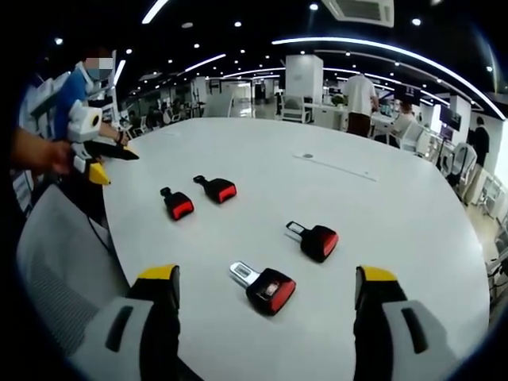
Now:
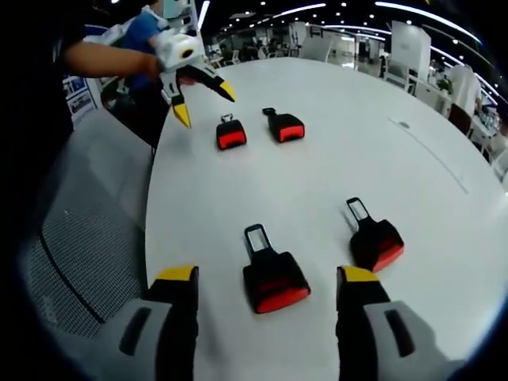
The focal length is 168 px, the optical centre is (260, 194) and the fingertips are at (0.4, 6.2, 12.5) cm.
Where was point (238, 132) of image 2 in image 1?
[186, 202]
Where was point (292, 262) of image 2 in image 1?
[275, 271]
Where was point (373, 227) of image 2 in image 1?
[310, 233]
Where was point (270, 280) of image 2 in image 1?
[266, 285]
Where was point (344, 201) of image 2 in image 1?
[284, 226]
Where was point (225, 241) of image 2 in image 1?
[216, 280]
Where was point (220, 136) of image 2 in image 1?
[173, 209]
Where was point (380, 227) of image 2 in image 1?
[315, 231]
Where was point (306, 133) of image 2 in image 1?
[237, 190]
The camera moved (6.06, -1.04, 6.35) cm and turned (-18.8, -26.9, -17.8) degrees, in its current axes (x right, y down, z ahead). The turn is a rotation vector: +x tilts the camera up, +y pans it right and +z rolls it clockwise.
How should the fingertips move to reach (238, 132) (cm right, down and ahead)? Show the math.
Same point in image 1: (186, 202)
Lens distortion: too large to triangulate
Depth ≈ 26.6 cm
Right of the camera ≈ -3.7 cm
Down from the camera ≈ -10.4 cm
From the fingertips = (right, down, depth) - fingertips = (-3.7, -10.4, 26.6) - (0.4, 6.2, 12.5) = (-4.1, -16.6, 14.1) cm
Between the fingers? no
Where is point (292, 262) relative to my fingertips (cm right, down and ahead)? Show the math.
Same point in image 1: (275, 271)
Lens distortion: too large to triangulate
Depth ≈ 13.1 cm
Right of the camera ≈ 2.7 cm
Down from the camera ≈ 5.7 cm
From the fingertips = (right, down, depth) - fingertips = (2.7, 5.7, 13.1) - (0.4, 6.2, 12.5) = (2.3, -0.5, 0.6) cm
Between the fingers? maybe
